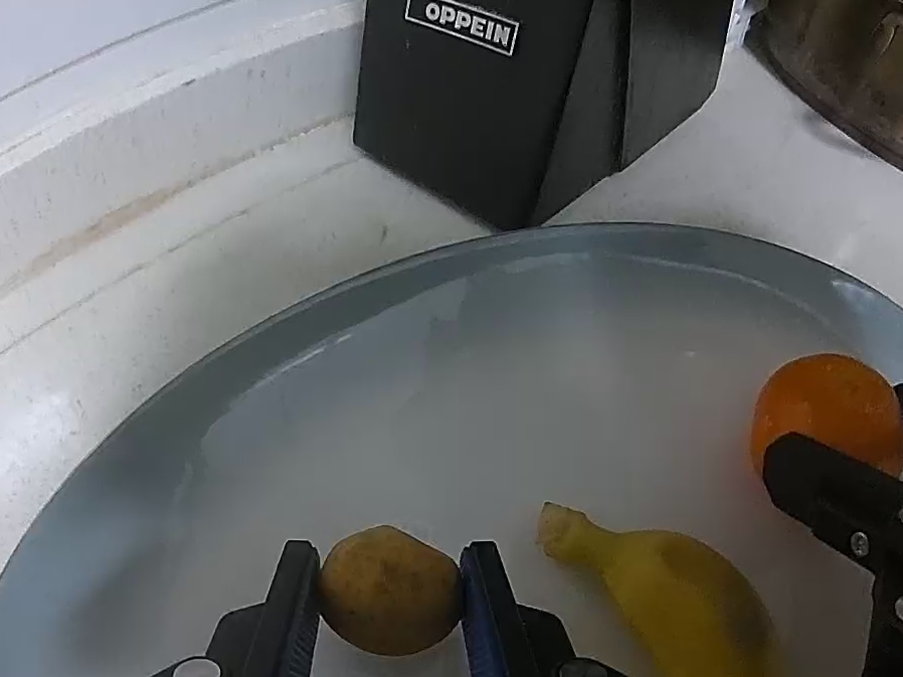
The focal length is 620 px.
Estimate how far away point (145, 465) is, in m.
0.135
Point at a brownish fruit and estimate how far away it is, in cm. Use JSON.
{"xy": [393, 598], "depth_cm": 10.8}
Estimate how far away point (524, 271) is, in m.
0.167
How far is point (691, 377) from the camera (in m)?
0.167
